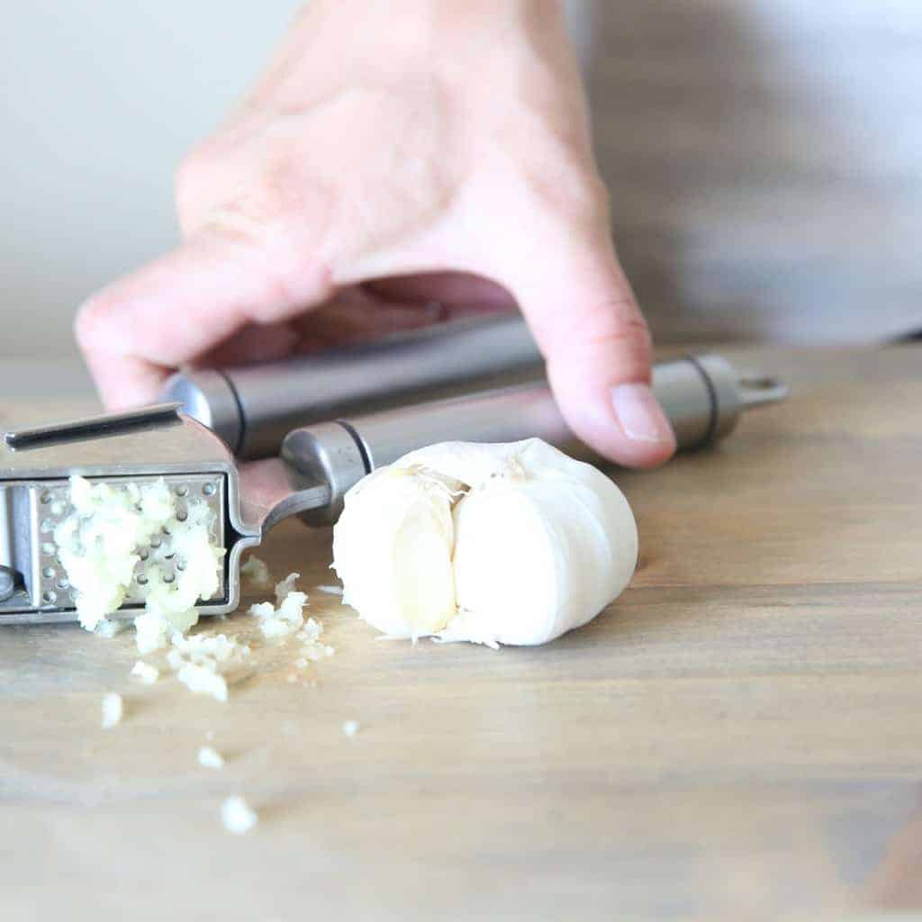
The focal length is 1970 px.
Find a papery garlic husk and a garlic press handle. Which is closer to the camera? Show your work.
Papery garlic husk: pixel (484, 544), depth ≈ 36.2 cm
Garlic press handle: pixel (515, 420), depth ≈ 42.4 cm
Comparison: 36.2 < 42.4
Answer: papery garlic husk
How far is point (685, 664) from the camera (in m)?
0.36
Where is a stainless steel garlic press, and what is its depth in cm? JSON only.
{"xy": [242, 487], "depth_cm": 39.1}
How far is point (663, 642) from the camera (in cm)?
37.3
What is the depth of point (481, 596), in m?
0.36
